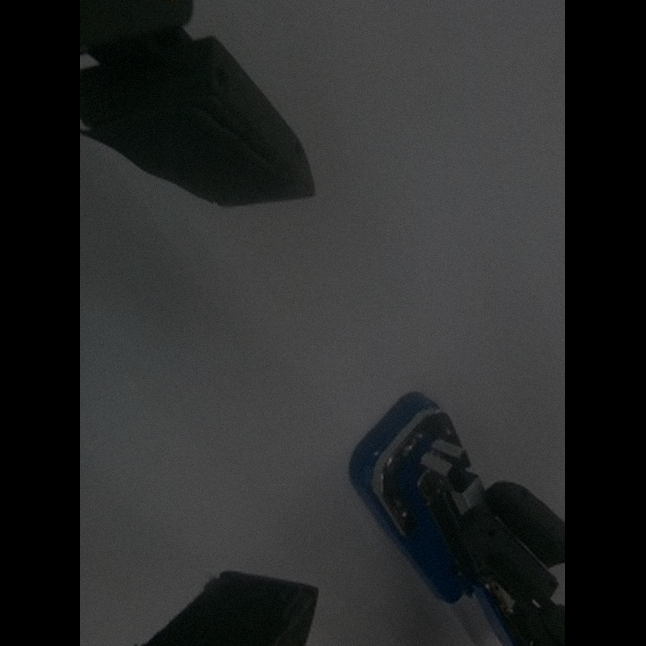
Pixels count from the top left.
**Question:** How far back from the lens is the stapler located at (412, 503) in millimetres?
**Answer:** 203 mm

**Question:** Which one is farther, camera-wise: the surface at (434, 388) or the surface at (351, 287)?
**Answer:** The surface at (434, 388)

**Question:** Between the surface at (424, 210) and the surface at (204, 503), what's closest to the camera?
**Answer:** The surface at (204, 503)

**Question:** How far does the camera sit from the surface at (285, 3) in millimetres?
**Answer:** 157 mm

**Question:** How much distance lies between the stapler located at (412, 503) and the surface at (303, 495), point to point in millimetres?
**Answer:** 55 mm

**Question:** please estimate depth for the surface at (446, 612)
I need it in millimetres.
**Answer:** 264 mm

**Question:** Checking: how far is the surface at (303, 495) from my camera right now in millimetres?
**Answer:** 186 mm

